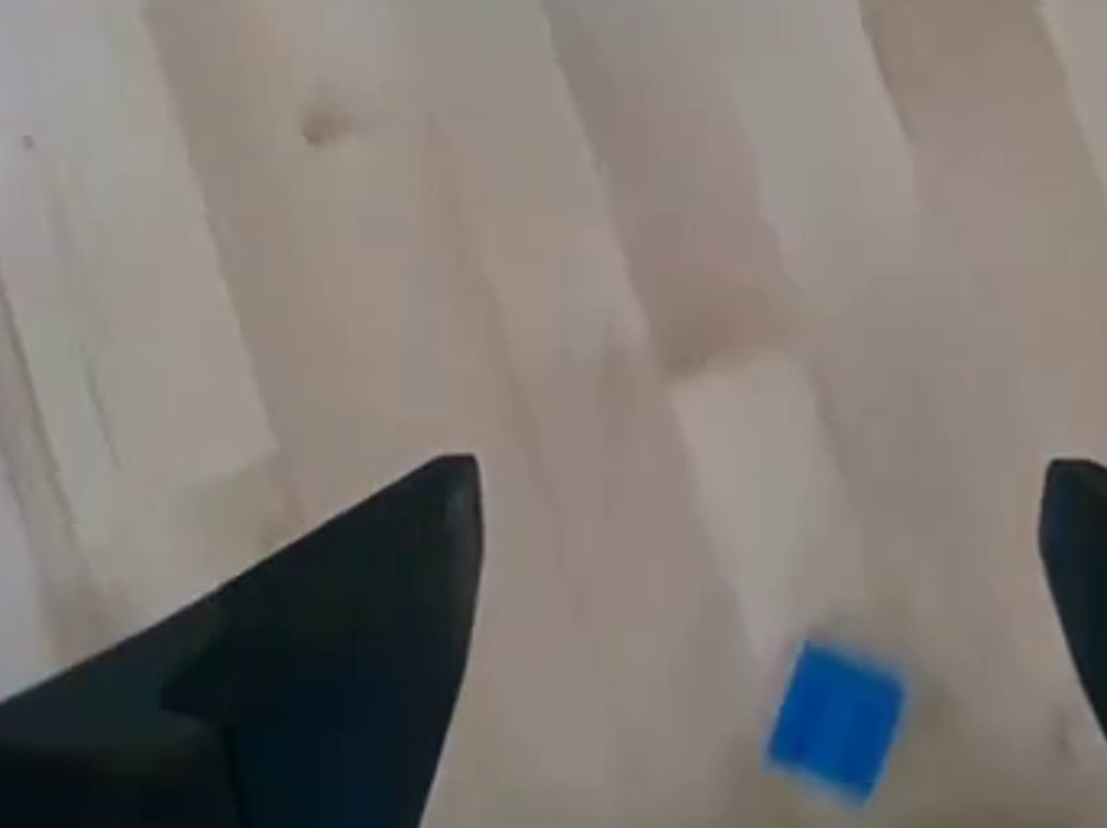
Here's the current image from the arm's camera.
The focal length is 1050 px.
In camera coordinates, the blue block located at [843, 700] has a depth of 31cm.
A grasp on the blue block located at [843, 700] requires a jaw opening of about 3cm.
